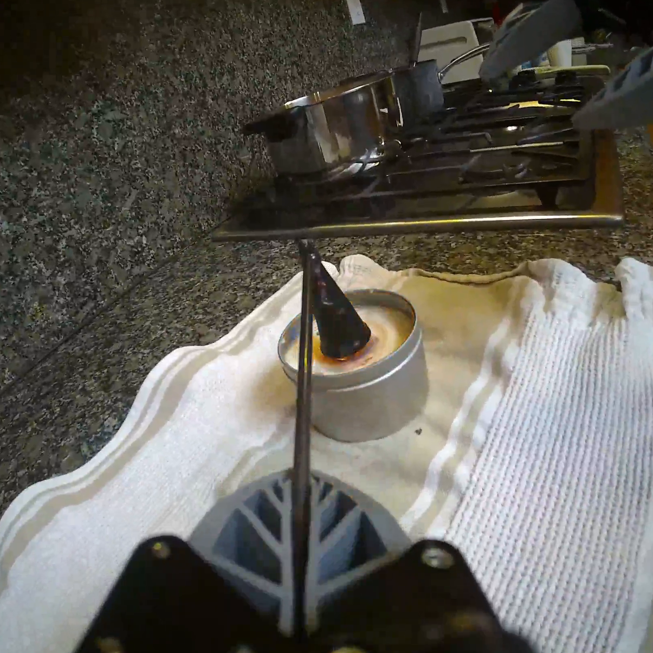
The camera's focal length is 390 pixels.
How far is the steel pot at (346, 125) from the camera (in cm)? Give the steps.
Real size ≈ 18.0 cm
Edges: (269, 153), (397, 108)
Size in pixels = sqrt((397 - 269)^2 + (153 - 108)^2) = 136 px
Depth = focal length * real size / size in pixels = 390 * 18.0 / 136 = 51.6 cm
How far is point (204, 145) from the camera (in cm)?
60.6
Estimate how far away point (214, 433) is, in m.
0.258
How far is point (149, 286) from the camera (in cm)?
53.8
